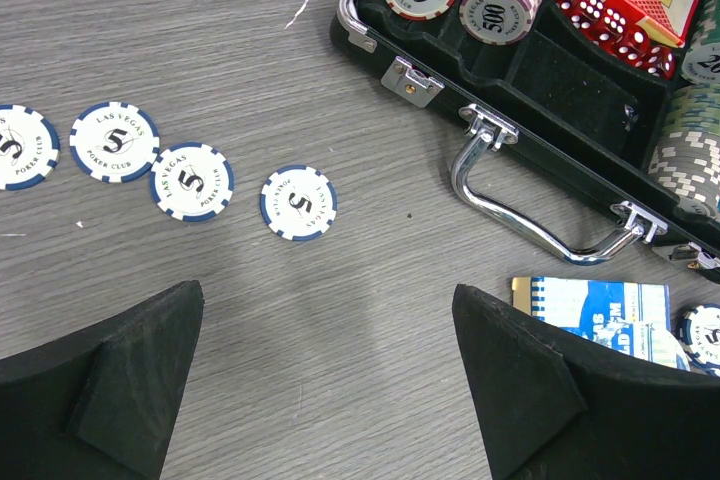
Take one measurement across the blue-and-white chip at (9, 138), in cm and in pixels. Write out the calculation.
Actual size ≈ 4.0 cm
Endpoints: (9, 104), (9, 189)
Apparent size = 189 − 104 = 85 px
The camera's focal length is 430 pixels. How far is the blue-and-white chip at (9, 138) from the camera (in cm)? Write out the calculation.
Depth = focal length × actual size / apparent size = 430 × 4.0 / 85 = 20.2 cm
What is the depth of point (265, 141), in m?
0.226
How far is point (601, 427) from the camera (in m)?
0.068
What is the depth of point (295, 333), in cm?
21.9
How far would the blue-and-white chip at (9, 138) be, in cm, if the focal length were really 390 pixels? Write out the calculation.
Depth = focal length × actual size / apparent size = 390 × 4.0 / 85 = 18.4 cm
